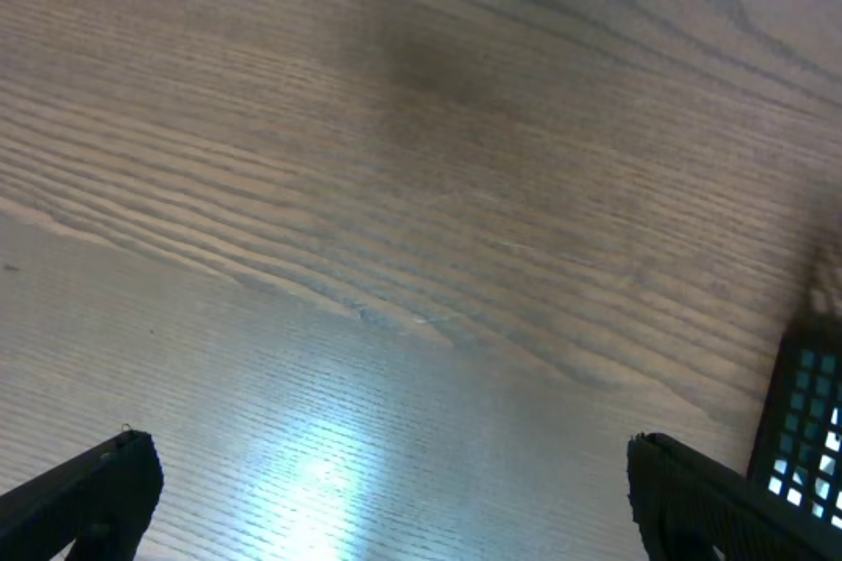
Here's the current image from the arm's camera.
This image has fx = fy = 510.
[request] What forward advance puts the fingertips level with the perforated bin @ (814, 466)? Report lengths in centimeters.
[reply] 13.1 centimeters
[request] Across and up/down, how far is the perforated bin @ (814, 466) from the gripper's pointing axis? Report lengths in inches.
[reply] 9.2 inches to the right, then 5.5 inches down
